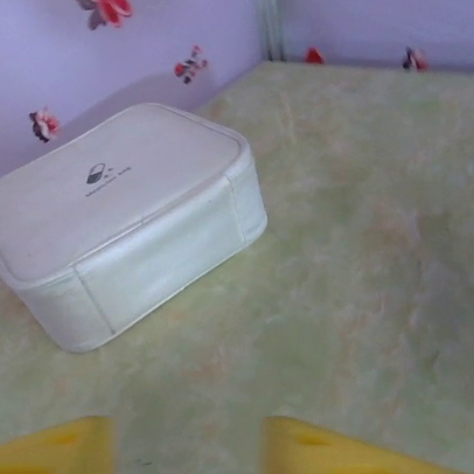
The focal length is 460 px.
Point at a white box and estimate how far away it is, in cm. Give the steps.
Pixel: (100, 229)
Edges: (11, 288), (239, 135)
Apparent span = sqrt((239 - 11)^2 + (288 - 135)^2) = 275 px
Real span: about 25.1 cm
Distance from the camera = focal length * real span / apparent span = 460 * 25.1 / 275 = 42.0 cm
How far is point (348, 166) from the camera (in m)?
0.509
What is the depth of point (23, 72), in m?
0.564
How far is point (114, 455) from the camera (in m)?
0.338
